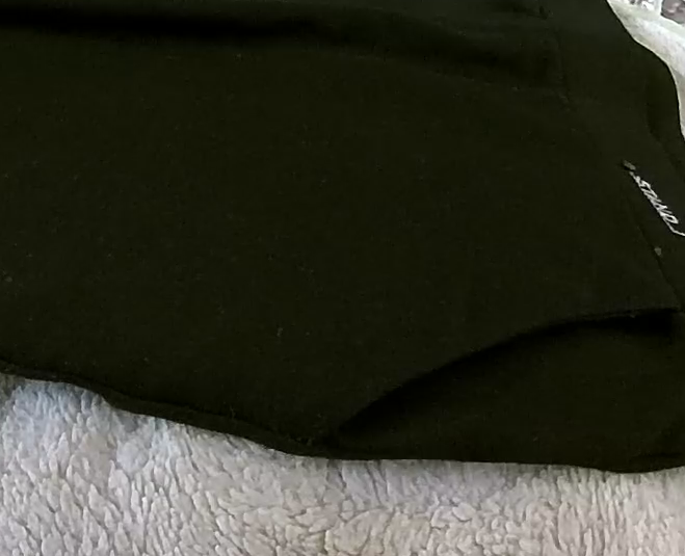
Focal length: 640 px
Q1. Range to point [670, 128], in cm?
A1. 27.7 centimeters

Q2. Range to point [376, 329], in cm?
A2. 13.5 centimeters

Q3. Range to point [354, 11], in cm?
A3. 27.2 centimeters

